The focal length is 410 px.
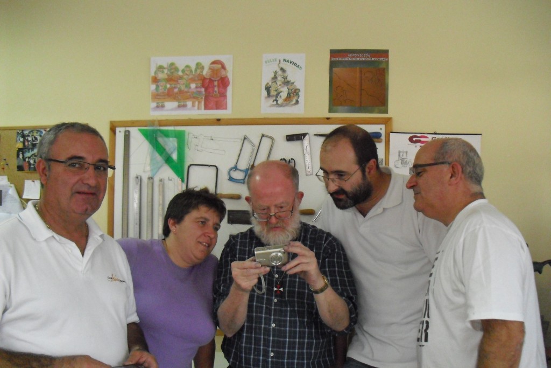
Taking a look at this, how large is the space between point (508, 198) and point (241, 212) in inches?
67.6

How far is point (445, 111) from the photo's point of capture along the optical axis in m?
2.63

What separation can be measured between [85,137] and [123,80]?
1.58 meters

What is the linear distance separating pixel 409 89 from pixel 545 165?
966mm

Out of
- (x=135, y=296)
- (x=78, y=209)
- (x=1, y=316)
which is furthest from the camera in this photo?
(x=135, y=296)

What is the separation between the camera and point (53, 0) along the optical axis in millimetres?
3031

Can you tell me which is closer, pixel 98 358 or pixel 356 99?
pixel 98 358

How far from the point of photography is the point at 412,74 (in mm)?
2650

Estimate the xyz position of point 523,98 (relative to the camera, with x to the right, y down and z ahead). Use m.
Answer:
(1.58, -0.54, 2.59)

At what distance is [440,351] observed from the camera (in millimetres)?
1371

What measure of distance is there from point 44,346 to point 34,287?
19cm

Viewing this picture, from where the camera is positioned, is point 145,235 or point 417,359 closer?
point 417,359

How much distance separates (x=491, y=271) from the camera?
121 centimetres

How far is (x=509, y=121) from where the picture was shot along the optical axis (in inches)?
102

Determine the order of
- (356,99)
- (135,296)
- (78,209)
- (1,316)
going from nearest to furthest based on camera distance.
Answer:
(1,316)
(78,209)
(135,296)
(356,99)

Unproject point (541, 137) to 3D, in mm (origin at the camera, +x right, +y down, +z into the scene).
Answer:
(1674, -295, 2566)

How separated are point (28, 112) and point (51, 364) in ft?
7.93

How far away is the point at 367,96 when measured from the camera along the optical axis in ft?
8.77

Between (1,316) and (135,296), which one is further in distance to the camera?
(135,296)

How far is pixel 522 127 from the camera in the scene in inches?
102

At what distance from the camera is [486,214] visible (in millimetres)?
1330

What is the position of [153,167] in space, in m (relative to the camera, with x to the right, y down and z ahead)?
(-0.86, -0.12, 2.87)

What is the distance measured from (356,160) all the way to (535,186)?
4.72ft
